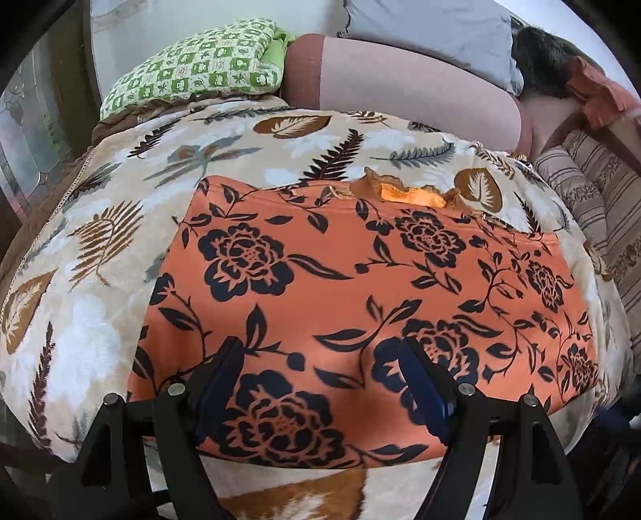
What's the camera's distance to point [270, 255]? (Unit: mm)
189

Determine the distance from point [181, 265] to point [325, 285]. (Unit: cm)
11.2

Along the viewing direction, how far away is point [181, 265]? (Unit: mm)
168

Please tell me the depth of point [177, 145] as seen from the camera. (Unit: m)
0.349

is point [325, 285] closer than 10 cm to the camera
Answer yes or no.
No.

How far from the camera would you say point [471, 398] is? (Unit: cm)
6.5

